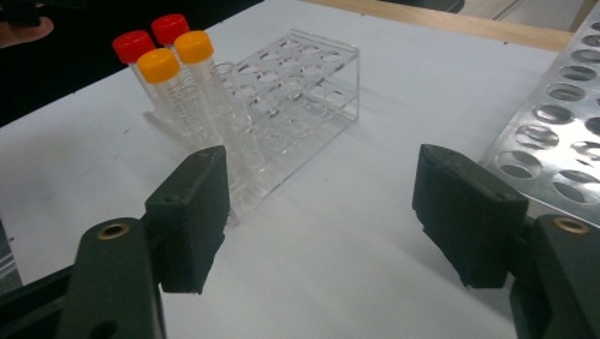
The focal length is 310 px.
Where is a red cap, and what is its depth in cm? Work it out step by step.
Pixel: (169, 26)
Edge pixels: (155, 36), (185, 21)
Size in the image = sqrt((185 - 155)^2 + (36 - 21)^2) = 34 px
Real size ≈ 2.1 cm
Depth = focal length * real size / size in the image = 310 * 2.1 / 34 = 19.1 cm
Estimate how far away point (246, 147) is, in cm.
20.8
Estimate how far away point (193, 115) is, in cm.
19.2
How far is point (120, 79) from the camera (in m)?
0.42
